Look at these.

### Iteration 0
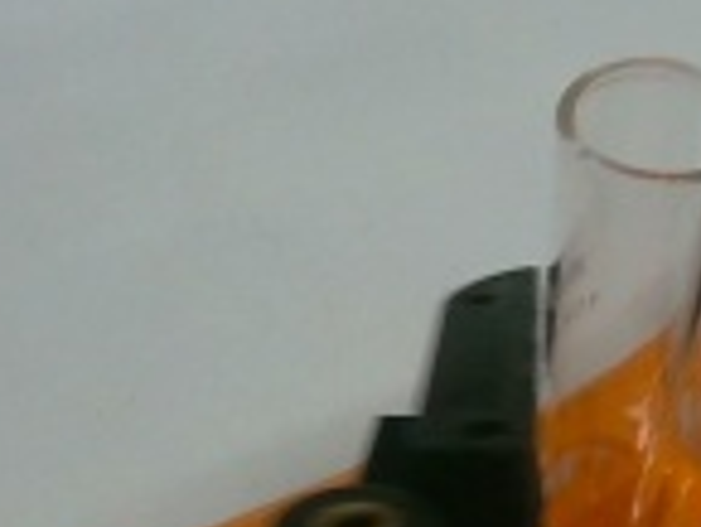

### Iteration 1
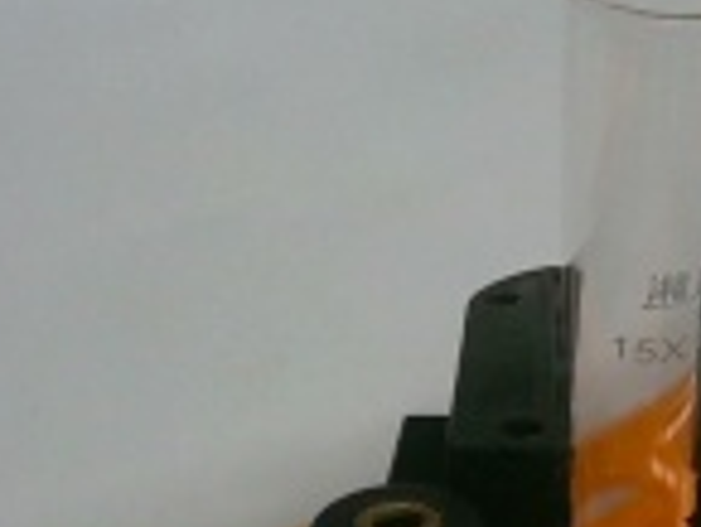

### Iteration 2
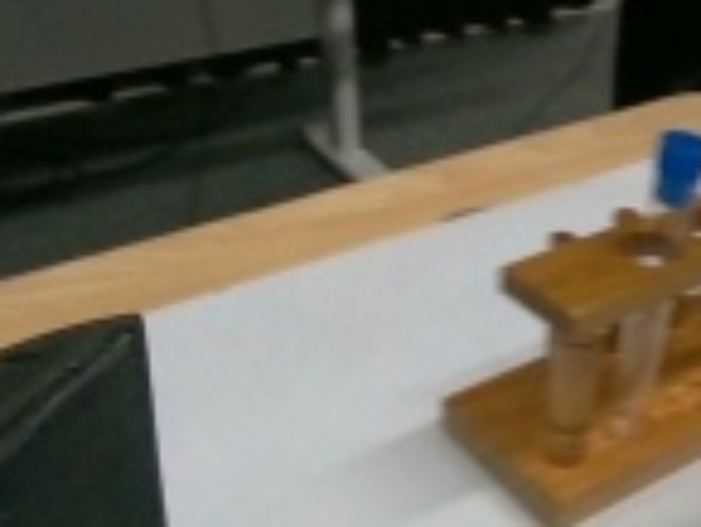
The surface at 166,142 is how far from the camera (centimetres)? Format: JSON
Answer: {"estimate_cm": 214.3}
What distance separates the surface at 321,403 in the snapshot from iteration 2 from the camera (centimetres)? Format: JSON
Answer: {"estimate_cm": 40.2}
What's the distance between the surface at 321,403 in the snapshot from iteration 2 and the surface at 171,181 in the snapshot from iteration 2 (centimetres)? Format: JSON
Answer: {"estimate_cm": 163.0}
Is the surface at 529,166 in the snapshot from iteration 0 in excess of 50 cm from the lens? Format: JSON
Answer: {"estimate": false}
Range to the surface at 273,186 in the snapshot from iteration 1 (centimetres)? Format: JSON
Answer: {"estimate_cm": 22.7}
